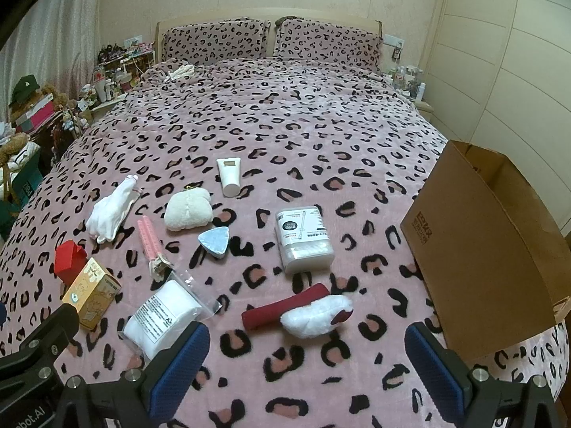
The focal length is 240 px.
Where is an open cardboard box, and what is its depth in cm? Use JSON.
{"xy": [489, 247], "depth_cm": 19.4}
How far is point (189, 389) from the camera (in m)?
0.212
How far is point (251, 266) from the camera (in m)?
0.304
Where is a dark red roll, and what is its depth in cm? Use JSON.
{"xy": [285, 307], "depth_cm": 24.8}
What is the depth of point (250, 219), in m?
0.342
